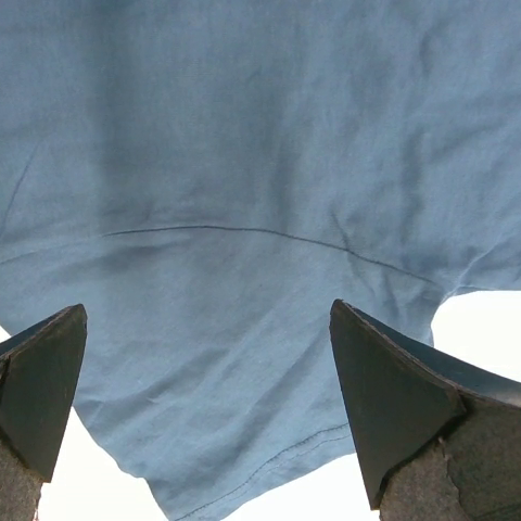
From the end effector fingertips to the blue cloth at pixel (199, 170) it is 6.4 centimeters.
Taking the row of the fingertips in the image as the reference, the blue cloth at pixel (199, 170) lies above it.
